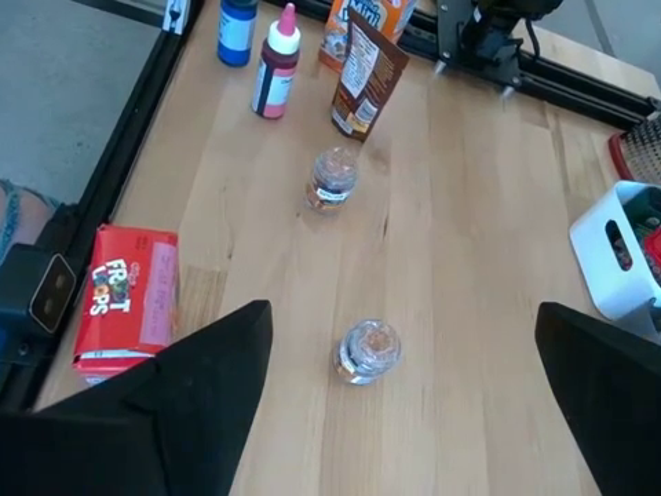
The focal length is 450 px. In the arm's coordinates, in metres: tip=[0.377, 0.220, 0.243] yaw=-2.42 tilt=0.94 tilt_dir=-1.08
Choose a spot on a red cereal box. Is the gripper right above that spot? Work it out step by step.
Red cereal box: pixel (126, 299)
Where the gripper would land: (273, 447)
Gap right in the image ≈ -0.093 m
Gap up in the image ≈ 0.047 m
Image right, in the arm's axes = (cos(yaw), sin(yaw)) = (cos(-2.42), sin(-2.42)) = (-0.751, -0.661)
Image up, in the arm's axes = (-sin(yaw), cos(yaw)) = (0.661, -0.751)
Move = gap right × image right + gap up × image up = -0.093 × (-0.751, -0.661) + 0.047 × (0.661, -0.751) = (0.101, 0.026) m
Goal = tip + move = (0.377, 0.220) + (0.101, 0.026) = (0.478, 0.246) m
Distance to move = √(0.101² + 0.026²) = 0.104 m
Lined up (within 0.02 m)? 0.104 ≥ 0.02, so no
